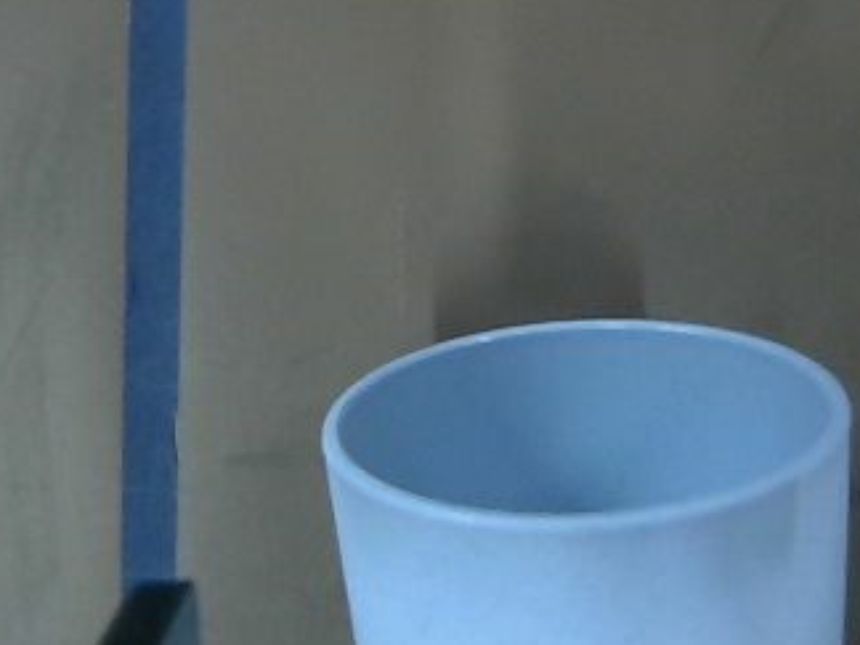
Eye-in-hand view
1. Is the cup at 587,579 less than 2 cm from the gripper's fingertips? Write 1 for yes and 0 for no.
1
